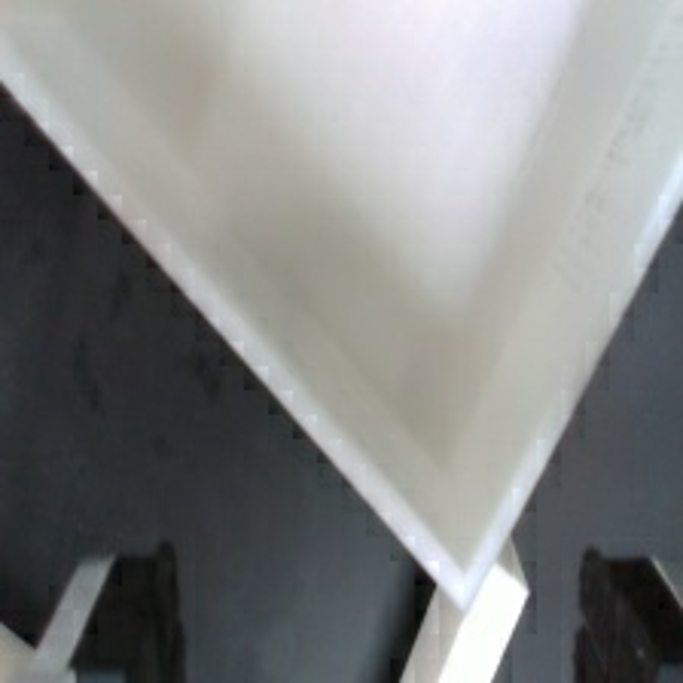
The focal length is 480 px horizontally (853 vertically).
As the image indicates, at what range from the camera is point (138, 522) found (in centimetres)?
23.6

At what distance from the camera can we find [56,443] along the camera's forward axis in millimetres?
229

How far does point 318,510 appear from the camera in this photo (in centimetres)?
23.3

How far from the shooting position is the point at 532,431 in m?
0.096

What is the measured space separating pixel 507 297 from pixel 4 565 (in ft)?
0.831

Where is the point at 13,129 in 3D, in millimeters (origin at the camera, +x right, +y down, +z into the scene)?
(-142, -49, 205)

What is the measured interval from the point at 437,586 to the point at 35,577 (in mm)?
201

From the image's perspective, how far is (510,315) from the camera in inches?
4.70

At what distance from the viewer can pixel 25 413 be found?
22.7cm

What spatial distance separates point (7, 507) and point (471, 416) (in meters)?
0.231

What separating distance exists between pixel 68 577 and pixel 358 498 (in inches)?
5.78

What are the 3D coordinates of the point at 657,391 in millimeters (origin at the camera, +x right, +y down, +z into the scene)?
(142, 14, 220)

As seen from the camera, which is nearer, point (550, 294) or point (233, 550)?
point (550, 294)

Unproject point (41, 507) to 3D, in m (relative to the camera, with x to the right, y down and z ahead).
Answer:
(-0.149, 0.047, 0.235)

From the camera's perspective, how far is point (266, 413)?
0.738 ft

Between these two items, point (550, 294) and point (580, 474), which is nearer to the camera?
point (550, 294)

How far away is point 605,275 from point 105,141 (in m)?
0.097

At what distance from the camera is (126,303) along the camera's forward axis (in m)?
0.217

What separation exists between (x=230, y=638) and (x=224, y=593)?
0.050ft

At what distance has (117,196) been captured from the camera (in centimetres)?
8.6
